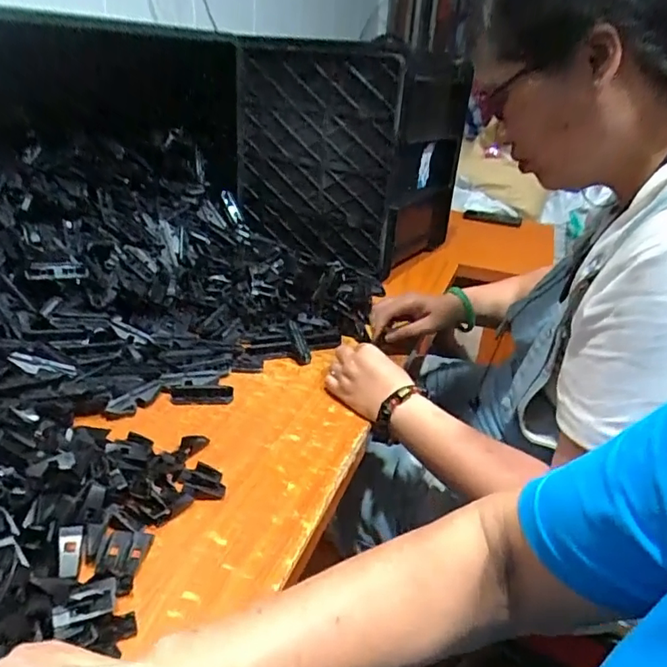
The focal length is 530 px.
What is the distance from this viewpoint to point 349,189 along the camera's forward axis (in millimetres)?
1002

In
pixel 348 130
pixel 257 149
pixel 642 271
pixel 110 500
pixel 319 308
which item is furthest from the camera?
pixel 257 149

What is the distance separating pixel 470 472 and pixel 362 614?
0.267 m

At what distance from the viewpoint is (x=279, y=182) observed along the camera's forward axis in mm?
1099

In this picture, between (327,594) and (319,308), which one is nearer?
(327,594)

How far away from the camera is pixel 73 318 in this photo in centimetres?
70.6

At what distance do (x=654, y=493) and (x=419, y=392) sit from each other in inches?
14.94

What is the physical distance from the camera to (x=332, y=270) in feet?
3.301

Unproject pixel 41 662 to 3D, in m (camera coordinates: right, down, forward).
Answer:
(-0.152, 0.171, 0.276)

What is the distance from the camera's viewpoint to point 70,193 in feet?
2.746

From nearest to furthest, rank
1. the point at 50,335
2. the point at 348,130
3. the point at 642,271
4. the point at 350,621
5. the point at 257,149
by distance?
the point at 350,621, the point at 642,271, the point at 50,335, the point at 348,130, the point at 257,149

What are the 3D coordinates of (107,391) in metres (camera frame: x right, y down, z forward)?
(-0.263, 0.068, 0.620)

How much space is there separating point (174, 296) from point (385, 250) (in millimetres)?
439

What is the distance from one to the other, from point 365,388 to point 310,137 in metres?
0.595

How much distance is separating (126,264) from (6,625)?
57.5cm

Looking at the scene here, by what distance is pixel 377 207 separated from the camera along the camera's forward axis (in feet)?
3.390

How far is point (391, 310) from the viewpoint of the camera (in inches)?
30.47

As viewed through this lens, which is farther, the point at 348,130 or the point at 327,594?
the point at 348,130

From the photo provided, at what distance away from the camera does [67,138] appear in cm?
88.7

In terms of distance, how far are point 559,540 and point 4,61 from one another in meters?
0.986

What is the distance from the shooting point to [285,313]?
32.61 inches

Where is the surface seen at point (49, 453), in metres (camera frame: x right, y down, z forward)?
(-0.269, 0.113, 0.502)

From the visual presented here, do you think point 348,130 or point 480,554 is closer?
point 480,554
